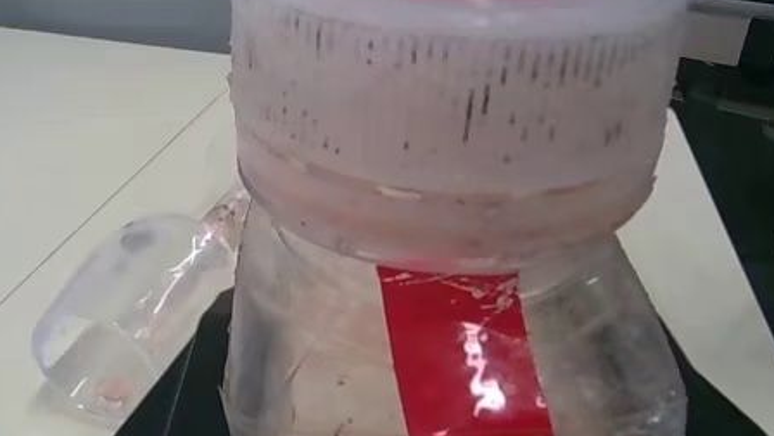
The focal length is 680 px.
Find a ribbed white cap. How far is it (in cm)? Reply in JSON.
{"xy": [479, 127], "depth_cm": 5.4}
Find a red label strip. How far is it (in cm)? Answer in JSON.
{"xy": [467, 378], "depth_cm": 5.7}
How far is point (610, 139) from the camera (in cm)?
5.7
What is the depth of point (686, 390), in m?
0.065
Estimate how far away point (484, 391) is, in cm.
5.7
